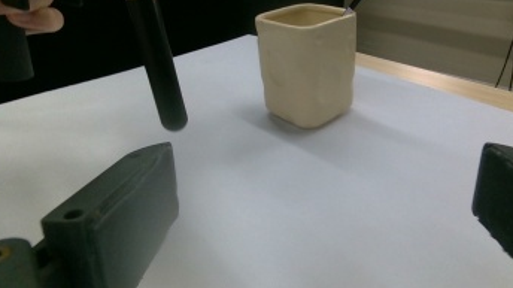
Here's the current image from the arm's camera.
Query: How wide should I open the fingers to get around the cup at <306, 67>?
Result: I'd say 9.4 centimetres.
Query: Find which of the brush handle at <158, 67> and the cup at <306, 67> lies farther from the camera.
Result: The cup, it's more distant.
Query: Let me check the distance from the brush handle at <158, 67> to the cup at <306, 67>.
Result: It comes to 14.8 centimetres.
